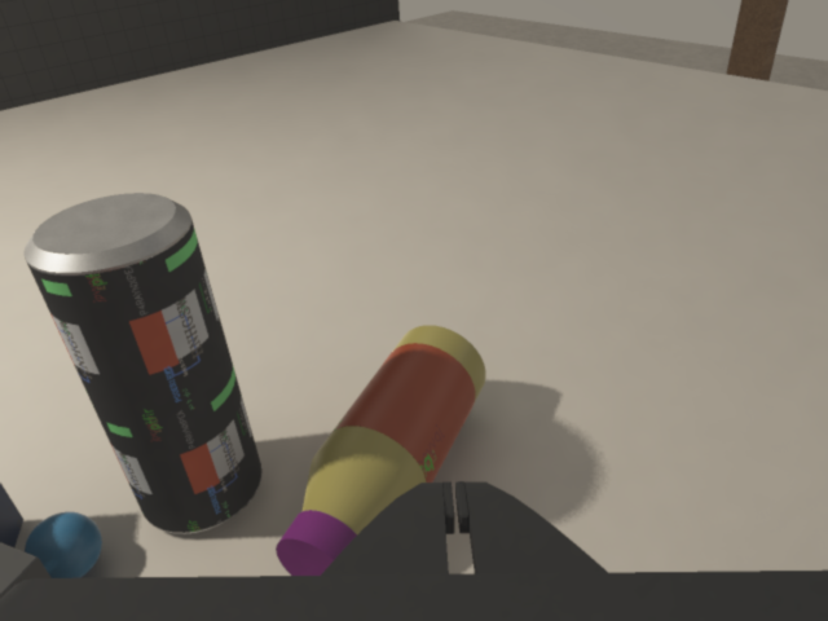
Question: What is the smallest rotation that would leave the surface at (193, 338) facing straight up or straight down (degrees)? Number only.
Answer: 90

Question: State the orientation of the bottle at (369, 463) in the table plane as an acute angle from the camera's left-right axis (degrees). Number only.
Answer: 66

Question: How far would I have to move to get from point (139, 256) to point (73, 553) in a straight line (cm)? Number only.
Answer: 12

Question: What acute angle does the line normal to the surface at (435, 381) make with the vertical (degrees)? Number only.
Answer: 31

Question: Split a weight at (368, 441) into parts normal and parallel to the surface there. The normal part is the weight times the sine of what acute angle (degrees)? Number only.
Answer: 83

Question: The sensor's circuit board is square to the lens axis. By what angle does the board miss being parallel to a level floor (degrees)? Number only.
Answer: 56

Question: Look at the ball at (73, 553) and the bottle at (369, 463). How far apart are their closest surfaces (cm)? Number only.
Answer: 8

